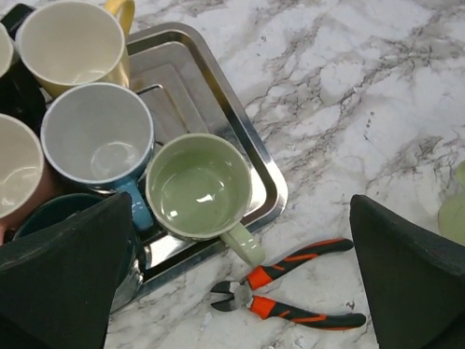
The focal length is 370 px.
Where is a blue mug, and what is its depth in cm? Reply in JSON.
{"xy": [97, 131], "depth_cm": 33.4}
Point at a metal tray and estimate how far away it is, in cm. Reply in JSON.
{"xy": [177, 77], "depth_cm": 42.0}
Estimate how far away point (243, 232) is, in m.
0.308
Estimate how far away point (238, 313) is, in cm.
36.1
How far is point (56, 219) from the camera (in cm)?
28.7
